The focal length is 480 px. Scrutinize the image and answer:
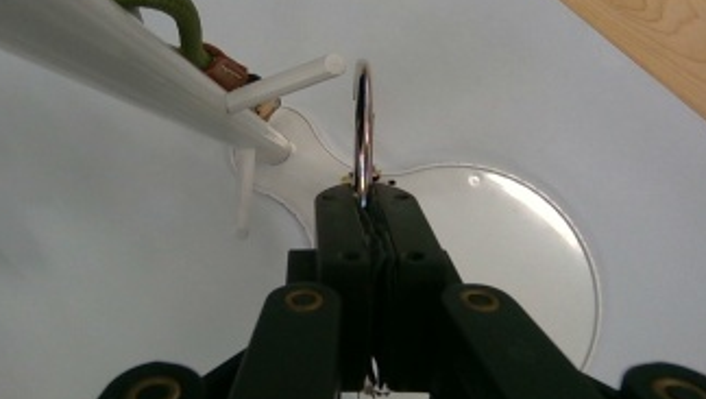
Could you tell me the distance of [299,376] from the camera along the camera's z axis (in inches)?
2.25

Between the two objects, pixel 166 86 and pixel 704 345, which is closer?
pixel 166 86

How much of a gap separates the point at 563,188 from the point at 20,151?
36.7cm

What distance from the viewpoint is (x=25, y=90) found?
1.052ft

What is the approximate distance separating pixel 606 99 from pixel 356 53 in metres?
0.157

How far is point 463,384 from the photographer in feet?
0.224

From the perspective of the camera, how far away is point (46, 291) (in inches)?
12.54

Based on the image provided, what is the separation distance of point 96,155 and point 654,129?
1.183 ft

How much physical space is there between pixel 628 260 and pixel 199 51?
27.5 centimetres

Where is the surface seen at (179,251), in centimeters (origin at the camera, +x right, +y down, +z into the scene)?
(-11.7, 3.5, 31.3)

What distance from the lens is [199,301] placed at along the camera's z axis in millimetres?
312

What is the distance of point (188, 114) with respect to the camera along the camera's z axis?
0.153 m

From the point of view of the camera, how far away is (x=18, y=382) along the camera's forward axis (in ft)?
1.048

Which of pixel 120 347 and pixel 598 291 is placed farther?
pixel 120 347

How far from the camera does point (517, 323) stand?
70 mm

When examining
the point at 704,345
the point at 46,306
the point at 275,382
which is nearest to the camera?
the point at 275,382

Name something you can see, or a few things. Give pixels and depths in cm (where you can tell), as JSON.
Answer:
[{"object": "post", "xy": [46, 18], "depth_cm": 8.1}, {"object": "wooden table", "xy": [646, 1], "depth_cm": 31.8}, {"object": "ring", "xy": [362, 121]}]

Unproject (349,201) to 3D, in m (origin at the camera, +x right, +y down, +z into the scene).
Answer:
(-0.001, 0.001, 0.120)
